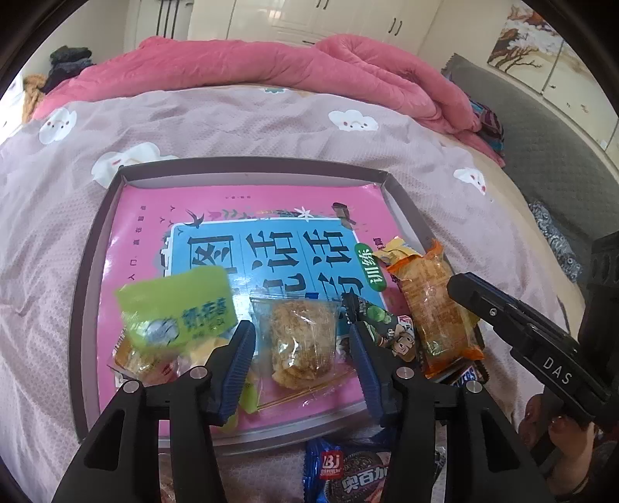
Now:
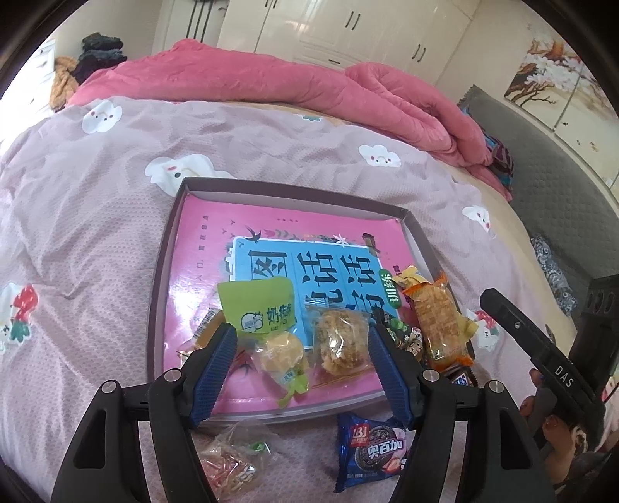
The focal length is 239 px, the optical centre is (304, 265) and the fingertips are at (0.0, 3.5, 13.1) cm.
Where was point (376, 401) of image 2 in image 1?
[353, 421]
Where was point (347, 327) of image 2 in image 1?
[304, 324]
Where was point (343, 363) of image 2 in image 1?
[300, 373]
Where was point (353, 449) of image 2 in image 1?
[322, 482]
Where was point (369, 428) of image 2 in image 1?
[343, 456]
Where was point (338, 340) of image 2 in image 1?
[290, 343]
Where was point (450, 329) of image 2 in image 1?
[450, 314]
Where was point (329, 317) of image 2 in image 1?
[279, 312]
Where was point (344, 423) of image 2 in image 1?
[312, 448]
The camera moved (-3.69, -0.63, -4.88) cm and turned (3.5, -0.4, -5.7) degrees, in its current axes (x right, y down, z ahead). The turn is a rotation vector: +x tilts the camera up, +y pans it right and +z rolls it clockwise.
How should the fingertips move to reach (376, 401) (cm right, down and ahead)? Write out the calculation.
Same point in image 1: (353, 421)
Lens distortion: significant, but it mostly cancels in the depth
With the camera's turn undone = (353, 421) rotated by (-3.5, 0.4, 5.7) degrees = (340, 447)
Shift in y = 447 - 401 = 46 px
Pixels from centre = 447 - 265 = 182 px
Depth = (focal length * move down - pixels from centre * move ahead) / shift = (239 * (-0.63) - 182 * (-4.88)) / 46 = (-150.57 - (-888.16)) / 46 = 737.59 / 46 = 16.0 cm
Right of the camera: about 5.6 cm
Down from the camera: about 10.8 cm
Offset = (right, down, depth) - fingertips = (5.6, 10.8, 16.0) - (0.0, 3.5, 13.1) = (5.6, 7.3, 2.9) cm
Between the fingers? no
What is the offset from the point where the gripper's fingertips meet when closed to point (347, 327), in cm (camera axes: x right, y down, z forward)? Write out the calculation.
Same point in image 1: (304, 324)
Lens distortion: small
With the camera's turn undone = (304, 324) rotated by (-3.5, 0.4, 5.7) degrees = (299, 340)
Shift in x = 299 - 347 = -48 px
Pixels from centre = 299 - 304 = -5 px
Depth = (focal length * move right - pixels from centre * move ahead) / shift = (239 * (-3.69) - (-5) * (-4.88)) / (-48) = (-881.91 - 24.4) / (-48) = -906.31 / (-48) = 18.9 cm
Right of the camera: about 3.5 cm
Down from the camera: about 5.1 cm
Offset = (right, down, depth) - fingertips = (3.5, 5.1, 18.9) - (0.0, 3.5, 13.1) = (3.5, 1.6, 5.8) cm
Between the fingers? no
